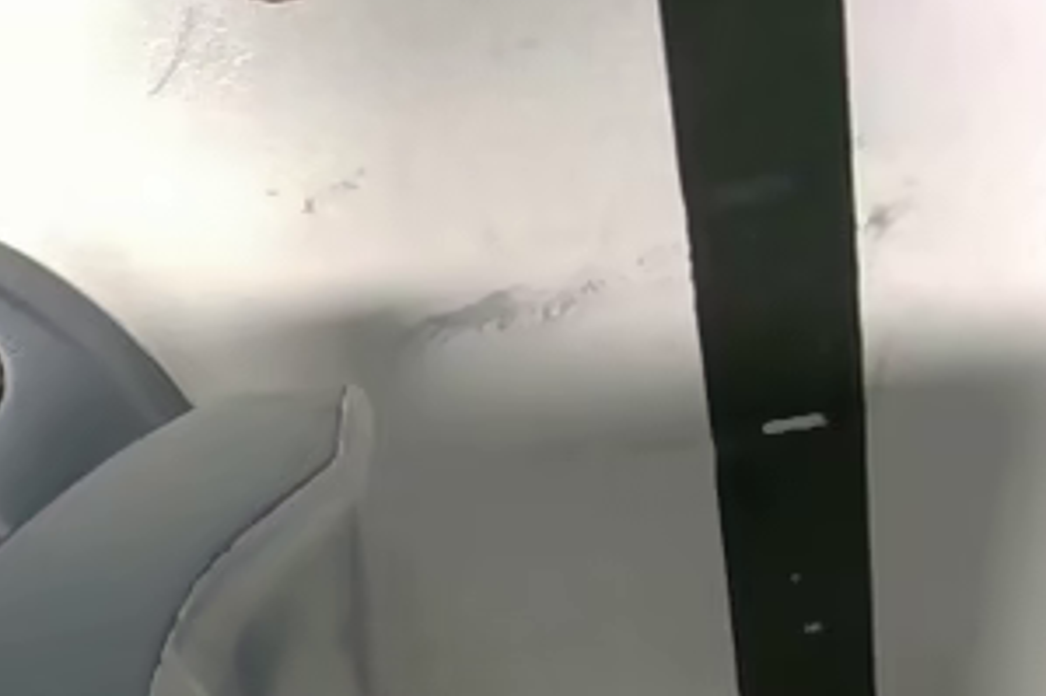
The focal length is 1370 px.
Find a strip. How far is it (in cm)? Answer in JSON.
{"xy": [767, 281], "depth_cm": 16.8}
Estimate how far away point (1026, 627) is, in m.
0.20
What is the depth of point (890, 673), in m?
0.20
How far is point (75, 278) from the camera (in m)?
0.17
